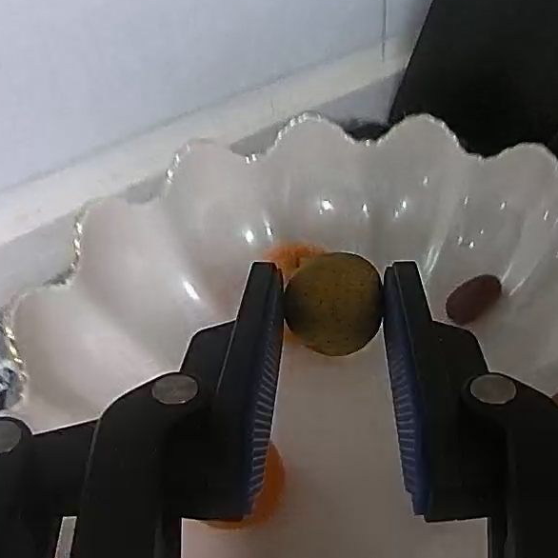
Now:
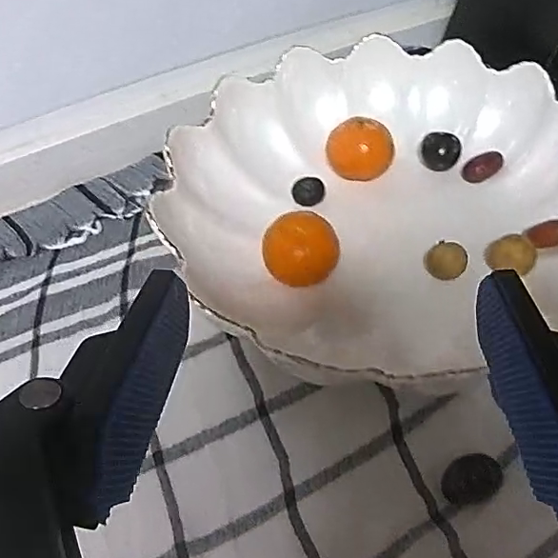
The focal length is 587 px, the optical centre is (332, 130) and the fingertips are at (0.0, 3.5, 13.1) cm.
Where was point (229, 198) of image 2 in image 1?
[112, 378]
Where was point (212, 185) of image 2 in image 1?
[87, 364]
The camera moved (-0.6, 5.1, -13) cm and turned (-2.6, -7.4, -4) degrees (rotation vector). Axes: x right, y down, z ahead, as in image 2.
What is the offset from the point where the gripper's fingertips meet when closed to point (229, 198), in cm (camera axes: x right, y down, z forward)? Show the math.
In image 1: (112, 378)
Lens distortion: too large to triangulate
Estimated depth ≈ 37.1 cm
Right of the camera = (x - centre x) × depth / focal length = (229 - 332) × 37.1 / 587 = -6.5 cm
Down from the camera = (y - centre y) × depth / focal length = (198 - 130) × 37.1 / 587 = 4.3 cm
From the fingertips = (right, down, depth) - fingertips = (-6.5, 4.3, 37.1) - (0.0, 3.5, 13.1) = (-6.5, 0.8, 24.0) cm
Between the fingers? no
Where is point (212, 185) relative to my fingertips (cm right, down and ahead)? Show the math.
In image 1: (87, 364)
Lens distortion: too large to triangulate
Estimated depth ≈ 36.6 cm
Right of the camera = (x - centre x) × depth / focal length = (212 - 332) × 36.6 / 587 = -7.5 cm
Down from the camera = (y - centre y) × depth / focal length = (185 - 130) × 36.6 / 587 = 3.4 cm
From the fingertips = (right, down, depth) - fingertips = (-7.5, 3.4, 36.6) - (0.0, 3.5, 13.1) = (-7.5, -0.1, 23.5) cm
Between the fingers? no
